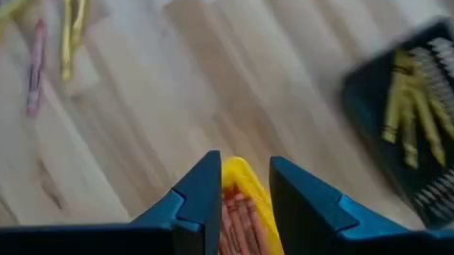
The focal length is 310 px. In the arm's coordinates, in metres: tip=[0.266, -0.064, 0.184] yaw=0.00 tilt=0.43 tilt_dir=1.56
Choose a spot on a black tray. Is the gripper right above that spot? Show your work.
Black tray: pixel (447, 134)
Going straight down, the gripper lands at: (233, 146)
Offset right in the picture ≈ 0.216 m
Offset up in the picture ≈ 0.013 m
Picture right, in the arm's axes = (cos(yaw), sin(yaw)) = (cos(0.00), sin(0.00)) = (1.000, 0.000)
Picture up, in the arm's axes = (-sin(yaw), cos(yaw)) = (0.000, 1.000)
Move = offset right × picture right + offset up × picture up = 0.216 × (1.000, 0.000) + 0.013 × (0.000, 1.000) = (0.216, 0.013) m
Goal = tip + move = (0.266, -0.064) + (0.216, 0.013) = (0.482, -0.051) m
Length of the move = √(0.216² + 0.013²) = 0.216 m
Lined up (within 0.02 m)? 0.216 ≥ 0.02, so no
